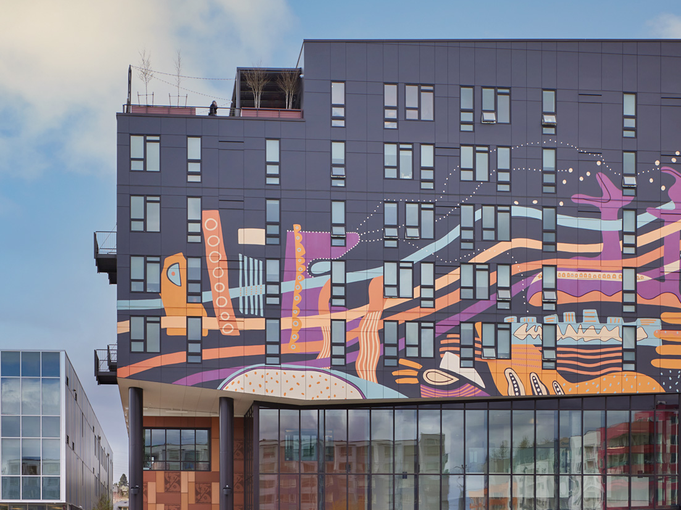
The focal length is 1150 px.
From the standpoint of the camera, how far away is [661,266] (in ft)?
179

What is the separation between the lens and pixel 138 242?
167 feet

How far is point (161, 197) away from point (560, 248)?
1863 centimetres

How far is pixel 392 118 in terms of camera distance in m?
53.4

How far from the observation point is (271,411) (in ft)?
176

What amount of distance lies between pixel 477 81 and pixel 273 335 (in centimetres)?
1537

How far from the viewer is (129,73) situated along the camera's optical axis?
54.5 meters

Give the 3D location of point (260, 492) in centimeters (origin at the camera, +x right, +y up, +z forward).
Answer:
(-371, -1096, 5295)

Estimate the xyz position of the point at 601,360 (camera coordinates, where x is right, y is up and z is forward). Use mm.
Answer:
(11991, -4862, 53902)

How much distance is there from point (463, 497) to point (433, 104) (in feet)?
59.8

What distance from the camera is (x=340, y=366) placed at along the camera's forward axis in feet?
170

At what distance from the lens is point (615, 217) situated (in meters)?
54.5

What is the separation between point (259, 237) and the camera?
51.5 metres

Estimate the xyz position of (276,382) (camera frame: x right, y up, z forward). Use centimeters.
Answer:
(-286, -573, 5143)

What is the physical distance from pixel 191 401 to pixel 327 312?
9.17 m

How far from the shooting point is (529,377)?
175 ft

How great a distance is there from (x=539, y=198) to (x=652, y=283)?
6523 mm

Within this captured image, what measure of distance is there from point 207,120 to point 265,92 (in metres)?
7.00
